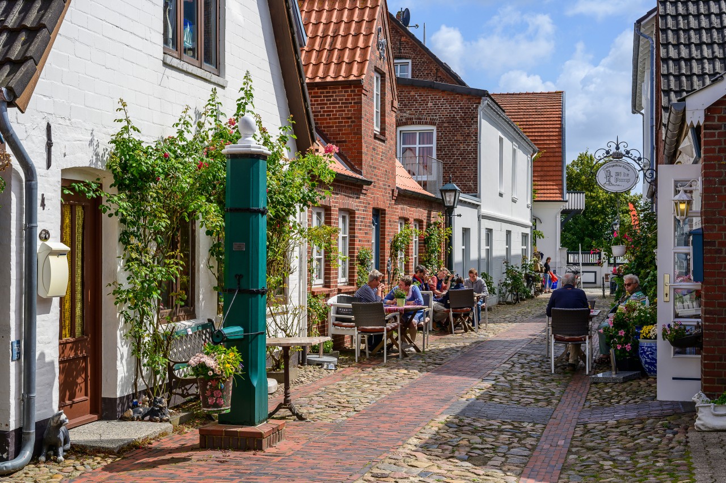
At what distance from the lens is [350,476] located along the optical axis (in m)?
6.30

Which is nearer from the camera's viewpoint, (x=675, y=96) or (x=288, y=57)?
(x=675, y=96)

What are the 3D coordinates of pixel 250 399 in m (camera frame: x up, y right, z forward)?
(-1.44, -1.02, 7.22)

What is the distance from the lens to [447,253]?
21.8m

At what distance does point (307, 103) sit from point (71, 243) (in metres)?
5.58

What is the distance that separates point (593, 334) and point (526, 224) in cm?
1552

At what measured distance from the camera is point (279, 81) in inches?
474

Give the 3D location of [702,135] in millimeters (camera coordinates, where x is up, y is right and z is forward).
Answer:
(1108, 3565, 8320)

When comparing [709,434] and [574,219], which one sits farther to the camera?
[574,219]

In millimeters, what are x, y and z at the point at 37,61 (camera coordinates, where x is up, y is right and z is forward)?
(1427, -2582, 6289)

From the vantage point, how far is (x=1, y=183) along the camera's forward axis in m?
6.11

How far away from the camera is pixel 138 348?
8094mm

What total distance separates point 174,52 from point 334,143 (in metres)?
6.59

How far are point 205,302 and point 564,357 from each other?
20.9 ft

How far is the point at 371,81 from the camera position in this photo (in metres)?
15.8

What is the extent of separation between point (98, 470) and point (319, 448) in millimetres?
1916

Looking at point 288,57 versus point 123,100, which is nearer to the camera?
point 123,100

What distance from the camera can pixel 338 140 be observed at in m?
15.5

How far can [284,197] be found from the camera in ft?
33.6

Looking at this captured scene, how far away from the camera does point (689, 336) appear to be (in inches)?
335

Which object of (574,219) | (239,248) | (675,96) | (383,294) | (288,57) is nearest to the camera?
(239,248)

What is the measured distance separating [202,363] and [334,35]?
10624 mm

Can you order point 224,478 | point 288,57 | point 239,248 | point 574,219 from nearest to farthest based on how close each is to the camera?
point 224,478
point 239,248
point 288,57
point 574,219
